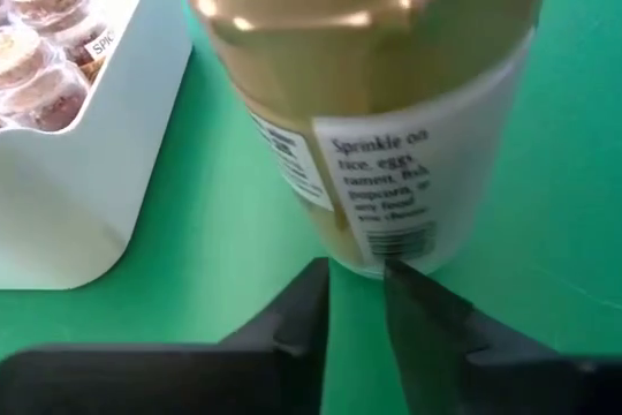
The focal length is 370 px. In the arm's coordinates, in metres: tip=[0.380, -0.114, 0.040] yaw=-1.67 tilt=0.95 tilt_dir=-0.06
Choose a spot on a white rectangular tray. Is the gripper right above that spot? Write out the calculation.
White rectangular tray: at (45, 219)
Going straight down, the gripper lands at: (347, 276)
Gap right in the image ~ -0.098 m
Gap up in the image ~ 0.020 m
Image right, in the arm's axes = (cos(yaw), sin(yaw)) = (cos(-1.67), sin(-1.67)) = (-0.099, -0.995)
Image up, in the arm's axes = (-sin(yaw), cos(yaw)) = (0.995, -0.099)
Move = gap right * image right + gap up * image up = -0.098 * (-0.099, -0.995) + 0.020 * (0.995, -0.099) = (0.030, 0.096) m
Goal = tip + move = (0.380, -0.114) + (0.030, 0.096) = (0.410, -0.018) m
Distance to move = sqrt(0.030**2 + 0.096**2) = 0.101 m
Lined up (within 0.02 m)? 0.101 >= 0.02, so no
